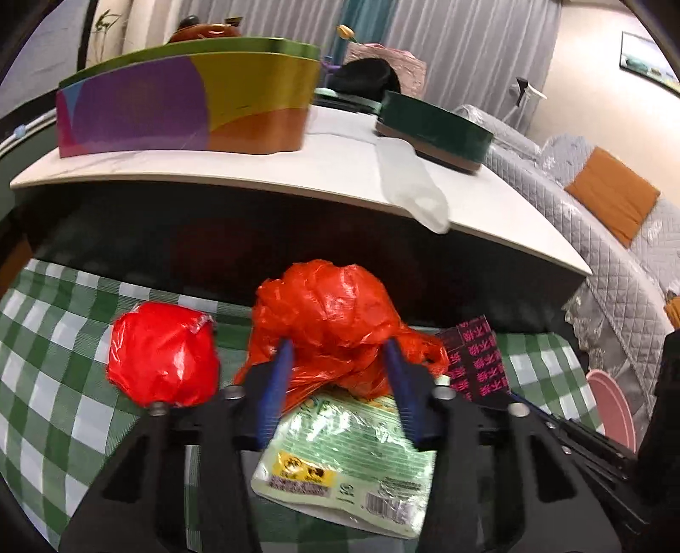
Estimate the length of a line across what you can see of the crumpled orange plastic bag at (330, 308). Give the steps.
Actual size ~ 6.4 cm
Endpoints: (323, 260), (344, 389)
Apparent size = sqrt((344 - 323)**2 + (389 - 260)**2) = 131 px
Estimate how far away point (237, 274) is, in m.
0.156
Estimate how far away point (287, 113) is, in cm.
13.2
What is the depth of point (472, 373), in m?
0.159
